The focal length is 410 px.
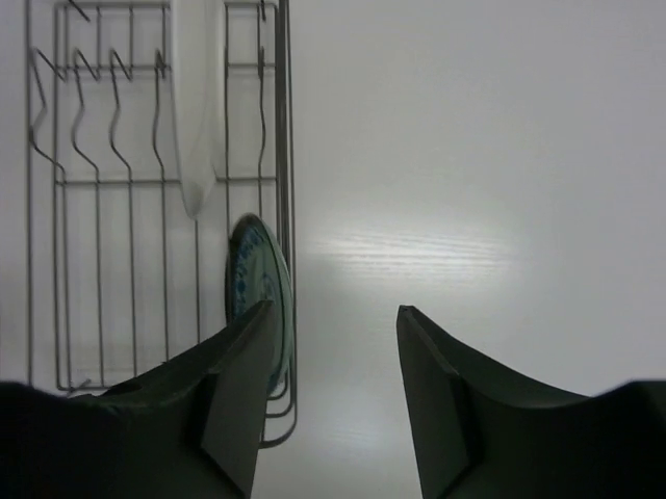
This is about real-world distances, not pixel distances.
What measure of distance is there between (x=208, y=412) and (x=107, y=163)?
397 millimetres

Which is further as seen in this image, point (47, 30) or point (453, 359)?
point (47, 30)

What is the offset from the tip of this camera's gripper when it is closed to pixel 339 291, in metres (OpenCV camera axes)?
(0.002, 0.015, 0.253)

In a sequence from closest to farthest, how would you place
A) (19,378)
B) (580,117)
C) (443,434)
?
(443,434) < (19,378) < (580,117)

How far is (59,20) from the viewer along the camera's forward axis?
39.6 centimetres

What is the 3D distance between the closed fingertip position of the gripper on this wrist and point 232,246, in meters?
0.259

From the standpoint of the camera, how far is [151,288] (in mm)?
393

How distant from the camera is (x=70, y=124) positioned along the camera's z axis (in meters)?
0.394

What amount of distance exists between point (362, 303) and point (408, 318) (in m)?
0.278

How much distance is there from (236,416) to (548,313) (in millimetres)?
395

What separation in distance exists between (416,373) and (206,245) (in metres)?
0.329

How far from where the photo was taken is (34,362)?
1.270 feet

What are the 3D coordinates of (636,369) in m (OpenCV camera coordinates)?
(0.302, 0.118, 0.414)

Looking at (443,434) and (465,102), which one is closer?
(443,434)

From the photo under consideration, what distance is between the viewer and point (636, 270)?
0.417 m

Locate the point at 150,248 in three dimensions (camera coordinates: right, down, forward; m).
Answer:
(-0.184, -0.005, 0.394)

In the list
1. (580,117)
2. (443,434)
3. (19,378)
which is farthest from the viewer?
(580,117)

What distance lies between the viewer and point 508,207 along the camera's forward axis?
0.413 metres

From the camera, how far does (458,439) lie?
7.3cm

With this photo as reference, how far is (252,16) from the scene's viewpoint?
0.404 metres

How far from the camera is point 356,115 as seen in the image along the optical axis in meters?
0.408

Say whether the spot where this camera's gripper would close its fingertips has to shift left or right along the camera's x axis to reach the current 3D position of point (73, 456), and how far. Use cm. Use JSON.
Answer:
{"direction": "left", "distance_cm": 2.5}

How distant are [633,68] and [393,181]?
282 millimetres

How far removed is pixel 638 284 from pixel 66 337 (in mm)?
573

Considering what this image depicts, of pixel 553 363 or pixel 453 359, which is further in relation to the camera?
pixel 553 363

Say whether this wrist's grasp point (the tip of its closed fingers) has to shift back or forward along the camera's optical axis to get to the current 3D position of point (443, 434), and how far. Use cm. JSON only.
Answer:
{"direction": "back", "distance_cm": 6.6}

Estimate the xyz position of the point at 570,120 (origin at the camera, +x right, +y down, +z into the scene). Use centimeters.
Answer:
(23.8, -13.9, 41.9)
